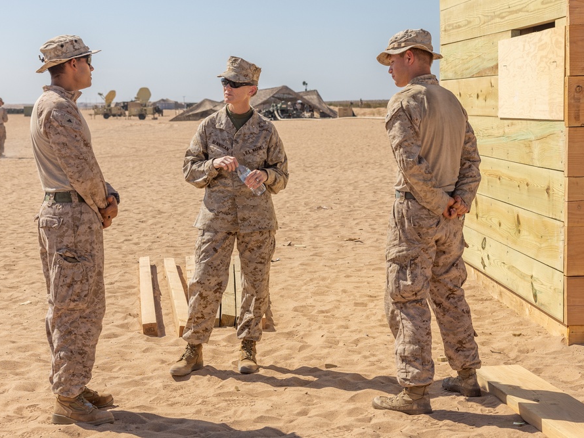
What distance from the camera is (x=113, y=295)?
714 cm

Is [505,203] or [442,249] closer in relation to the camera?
[442,249]

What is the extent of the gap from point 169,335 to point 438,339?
7.21ft

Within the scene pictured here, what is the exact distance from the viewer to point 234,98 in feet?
15.7

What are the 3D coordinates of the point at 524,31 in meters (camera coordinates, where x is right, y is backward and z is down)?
(1.99, -6.11, -1.60)

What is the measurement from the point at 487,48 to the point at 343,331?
110 inches

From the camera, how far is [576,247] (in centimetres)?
508

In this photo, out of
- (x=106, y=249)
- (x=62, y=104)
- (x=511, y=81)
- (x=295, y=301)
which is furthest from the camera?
(x=106, y=249)

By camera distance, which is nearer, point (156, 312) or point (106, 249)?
point (156, 312)

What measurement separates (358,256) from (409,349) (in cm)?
469

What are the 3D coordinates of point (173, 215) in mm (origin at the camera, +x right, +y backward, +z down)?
(-1925, -11680, -64)

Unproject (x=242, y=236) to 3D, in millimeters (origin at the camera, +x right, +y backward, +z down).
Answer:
(-337, -4900, 121)

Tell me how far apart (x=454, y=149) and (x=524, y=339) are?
2132mm

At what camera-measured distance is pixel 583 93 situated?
4957 mm

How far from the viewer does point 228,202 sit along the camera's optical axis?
15.8ft

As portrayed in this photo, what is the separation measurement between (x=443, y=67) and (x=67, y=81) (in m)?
4.45

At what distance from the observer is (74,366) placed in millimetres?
3946

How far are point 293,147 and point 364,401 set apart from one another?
69.4ft

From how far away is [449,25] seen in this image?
7134 mm

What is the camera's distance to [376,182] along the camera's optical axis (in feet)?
48.7

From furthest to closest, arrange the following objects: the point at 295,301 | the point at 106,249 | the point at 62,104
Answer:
the point at 106,249 > the point at 295,301 > the point at 62,104

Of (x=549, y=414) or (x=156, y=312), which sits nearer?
(x=549, y=414)

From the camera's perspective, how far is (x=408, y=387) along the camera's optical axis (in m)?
4.06
